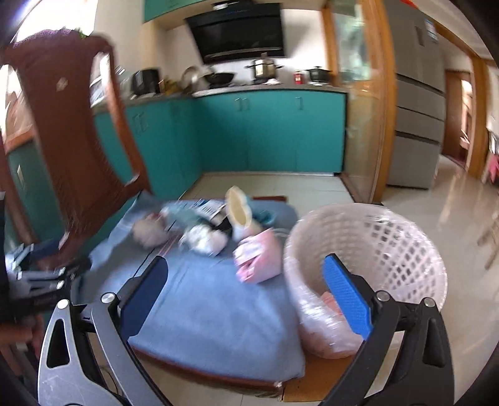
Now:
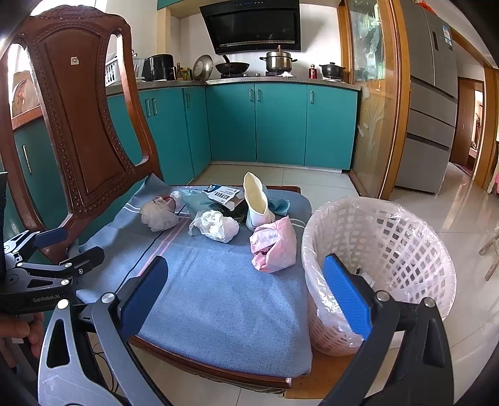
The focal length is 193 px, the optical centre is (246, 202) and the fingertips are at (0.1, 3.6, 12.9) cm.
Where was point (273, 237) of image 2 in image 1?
[257, 249]
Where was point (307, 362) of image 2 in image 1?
[298, 366]
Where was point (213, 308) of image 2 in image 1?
[204, 318]
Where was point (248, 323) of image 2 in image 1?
[237, 331]
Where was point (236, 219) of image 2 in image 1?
[225, 231]
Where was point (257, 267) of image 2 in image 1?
[242, 278]
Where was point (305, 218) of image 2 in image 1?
[290, 228]
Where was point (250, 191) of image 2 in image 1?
[234, 205]
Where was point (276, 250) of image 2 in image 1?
[260, 262]
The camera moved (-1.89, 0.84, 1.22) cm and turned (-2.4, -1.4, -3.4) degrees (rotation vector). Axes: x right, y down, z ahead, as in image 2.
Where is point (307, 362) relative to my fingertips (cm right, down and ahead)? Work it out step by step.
In image 1: (298, 366)
Lens distortion: too large to triangulate
Depth ≈ 15.2 cm
Right of the camera ≈ 6.9 cm
Down from the camera ≈ 18.0 cm
From the fingertips = (right, down, depth) − fingertips = (6.9, 18.0, 15.2) − (0.1, 3.6, 12.9) = (6.8, 14.4, 2.3) cm
Between the fingers? no
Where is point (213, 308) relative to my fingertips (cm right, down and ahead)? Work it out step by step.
In image 1: (204, 318)
Lens distortion: too large to triangulate
Depth ≈ 21.8 cm
Right of the camera ≈ -4.3 cm
Down from the camera ≈ 13.5 cm
From the fingertips = (right, down, depth) − fingertips = (-4.3, 13.5, 21.8) − (0.1, 3.6, 12.9) = (-4.4, 9.9, 8.9) cm
Between the fingers? no
